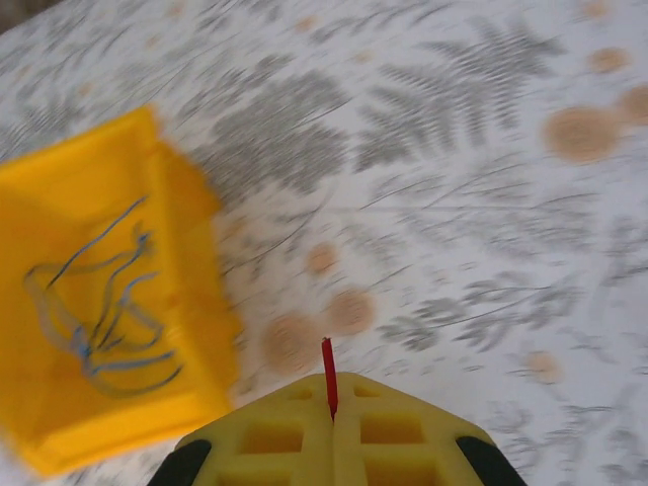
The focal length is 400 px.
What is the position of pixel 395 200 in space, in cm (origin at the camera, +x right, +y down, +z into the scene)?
(4.4, -2.7, 25.3)

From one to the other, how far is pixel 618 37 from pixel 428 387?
25.1 cm

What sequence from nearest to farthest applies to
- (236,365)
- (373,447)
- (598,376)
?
(373,447)
(598,376)
(236,365)

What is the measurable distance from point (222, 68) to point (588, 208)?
29.1cm

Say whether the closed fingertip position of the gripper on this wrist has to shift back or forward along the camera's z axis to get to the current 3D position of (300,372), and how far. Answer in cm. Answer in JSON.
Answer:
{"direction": "forward", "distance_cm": 13.9}

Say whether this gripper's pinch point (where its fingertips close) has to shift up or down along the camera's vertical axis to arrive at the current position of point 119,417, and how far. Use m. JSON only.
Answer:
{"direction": "down", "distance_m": 0.054}

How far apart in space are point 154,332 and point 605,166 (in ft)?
0.97

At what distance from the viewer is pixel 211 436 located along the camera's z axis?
0.07 metres

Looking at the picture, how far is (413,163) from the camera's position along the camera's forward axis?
0.26 m

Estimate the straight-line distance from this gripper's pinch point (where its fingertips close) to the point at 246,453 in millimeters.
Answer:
30

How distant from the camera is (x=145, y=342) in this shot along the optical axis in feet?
0.85

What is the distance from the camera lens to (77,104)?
365 millimetres

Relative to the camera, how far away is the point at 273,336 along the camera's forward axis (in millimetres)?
243

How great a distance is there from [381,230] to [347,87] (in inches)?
4.62

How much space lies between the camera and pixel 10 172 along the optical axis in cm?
23.4

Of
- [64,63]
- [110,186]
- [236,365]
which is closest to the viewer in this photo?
[236,365]

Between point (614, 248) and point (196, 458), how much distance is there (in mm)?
233

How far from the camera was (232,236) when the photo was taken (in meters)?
0.28

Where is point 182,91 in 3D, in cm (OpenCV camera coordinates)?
(-12.3, -12.9, 33.5)

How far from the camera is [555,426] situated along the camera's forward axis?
0.629ft

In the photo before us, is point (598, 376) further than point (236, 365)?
No

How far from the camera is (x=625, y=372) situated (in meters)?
0.19

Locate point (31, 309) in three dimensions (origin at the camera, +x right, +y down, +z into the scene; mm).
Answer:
(-173, 39, 229)

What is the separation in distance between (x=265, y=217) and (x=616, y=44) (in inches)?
9.98

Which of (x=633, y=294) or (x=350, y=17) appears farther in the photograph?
(x=350, y=17)

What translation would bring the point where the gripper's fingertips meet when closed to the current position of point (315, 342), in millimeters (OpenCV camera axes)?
(-8, 24, 142)
